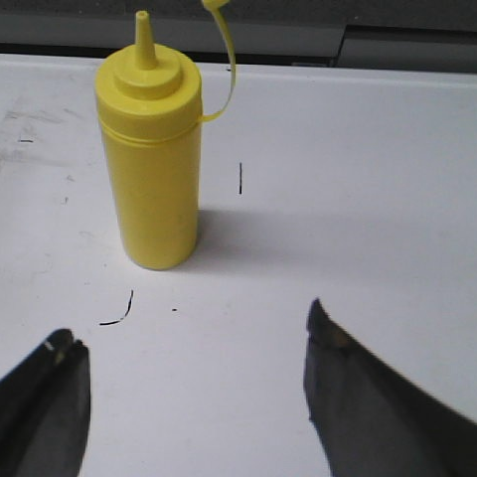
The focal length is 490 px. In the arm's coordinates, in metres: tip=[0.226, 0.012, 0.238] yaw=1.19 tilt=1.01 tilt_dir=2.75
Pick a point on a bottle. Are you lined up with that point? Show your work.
Bottle: pixel (146, 83)
Where the gripper would land if lowered straight down: below the image
Error right in the image ≈ -0.022 m
Error up in the image ≈ 0.171 m
Image right, in the arm's axes = (cos(yaw), sin(yaw)) = (cos(1.19), sin(1.19)) = (0.372, 0.928)
Image up, in the arm's axes = (-sin(yaw), cos(yaw)) = (-0.928, 0.372)
Move = error right * image right + error up * image up = -0.022 * (0.372, 0.928) + 0.171 * (-0.928, 0.372) = (-0.167, 0.043) m
Target = tip + move = (0.226, 0.012) + (-0.167, 0.043) = (0.059, 0.055) m
Length of the move = sqrt((-0.167)^2 + 0.043^2) = 0.172 m
Lined up (within 0.02 m)? 0.172 >= 0.02, so no
